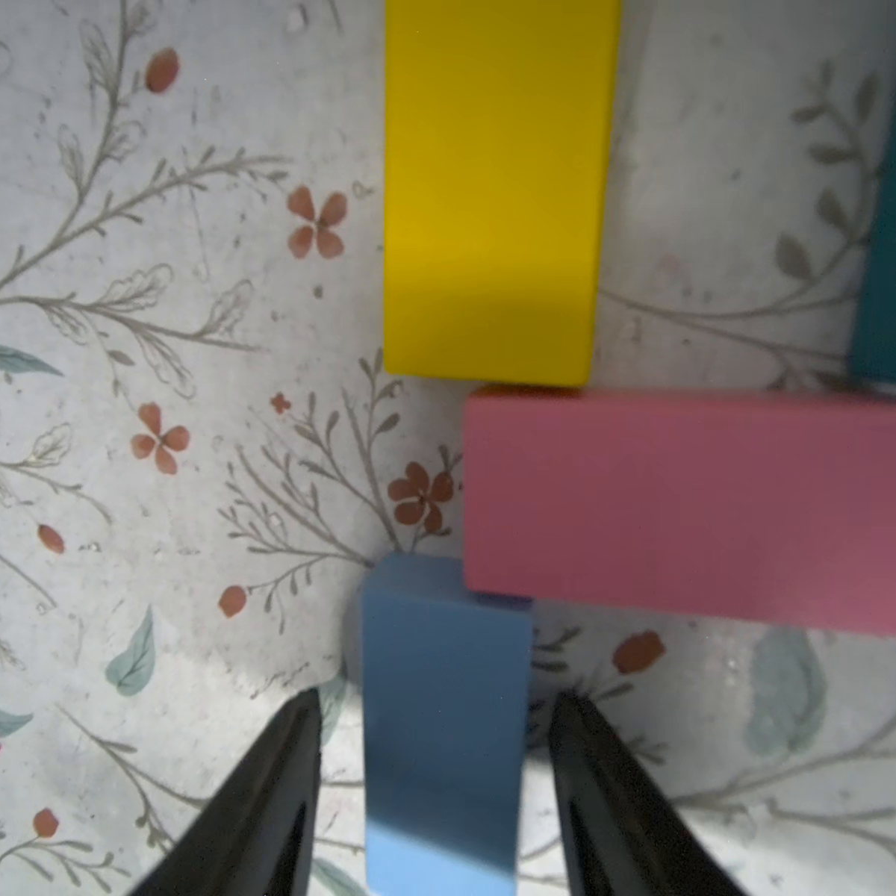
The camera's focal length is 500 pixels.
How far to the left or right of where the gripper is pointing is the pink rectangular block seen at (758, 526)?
right 4.1 centimeters
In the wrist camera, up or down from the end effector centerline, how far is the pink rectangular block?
up 4.8 centimeters
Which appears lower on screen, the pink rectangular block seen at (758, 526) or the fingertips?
the fingertips
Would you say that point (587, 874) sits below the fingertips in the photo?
yes
